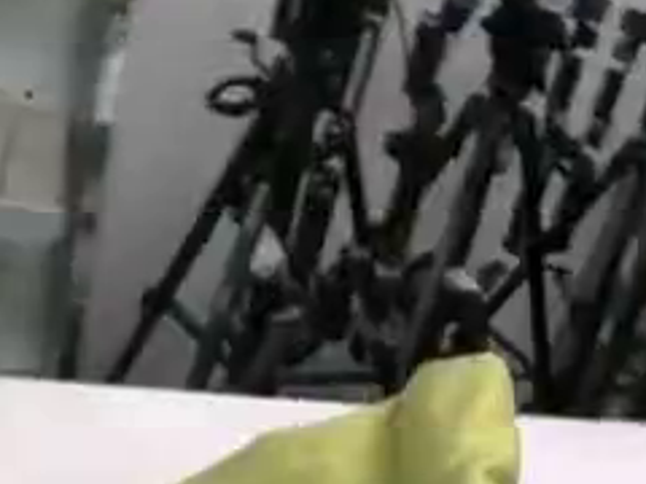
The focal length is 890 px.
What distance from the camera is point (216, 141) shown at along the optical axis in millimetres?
1478

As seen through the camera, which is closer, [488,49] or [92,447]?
[92,447]

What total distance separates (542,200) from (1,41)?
0.80 meters

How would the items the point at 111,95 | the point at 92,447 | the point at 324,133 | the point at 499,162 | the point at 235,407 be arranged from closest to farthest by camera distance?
the point at 92,447, the point at 235,407, the point at 111,95, the point at 324,133, the point at 499,162

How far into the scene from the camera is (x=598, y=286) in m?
1.33

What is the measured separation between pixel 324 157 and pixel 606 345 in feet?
1.81

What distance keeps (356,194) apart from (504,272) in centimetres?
31.8

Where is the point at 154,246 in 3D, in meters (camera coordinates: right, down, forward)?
(-0.270, 0.010, 1.508)

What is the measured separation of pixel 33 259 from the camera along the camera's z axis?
126.4 cm

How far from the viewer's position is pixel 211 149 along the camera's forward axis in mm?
1481

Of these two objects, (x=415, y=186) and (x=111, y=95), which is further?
(x=415, y=186)

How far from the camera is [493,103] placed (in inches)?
46.24

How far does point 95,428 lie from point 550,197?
1.06 metres

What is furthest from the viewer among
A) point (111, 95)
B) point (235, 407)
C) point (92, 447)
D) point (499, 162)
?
point (499, 162)

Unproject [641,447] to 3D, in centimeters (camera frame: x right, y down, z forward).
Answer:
(22.9, 14.7, 60.6)

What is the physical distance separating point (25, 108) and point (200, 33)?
1.101 feet

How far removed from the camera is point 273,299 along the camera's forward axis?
3.458 feet

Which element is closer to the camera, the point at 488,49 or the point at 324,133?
the point at 324,133

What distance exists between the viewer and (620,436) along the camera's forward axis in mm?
616

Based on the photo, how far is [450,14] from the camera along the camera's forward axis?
3.526ft

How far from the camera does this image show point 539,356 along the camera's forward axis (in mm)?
1343

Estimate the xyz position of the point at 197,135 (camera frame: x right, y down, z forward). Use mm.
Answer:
(-192, -164, 1463)

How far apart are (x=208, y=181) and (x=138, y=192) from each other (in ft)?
0.36
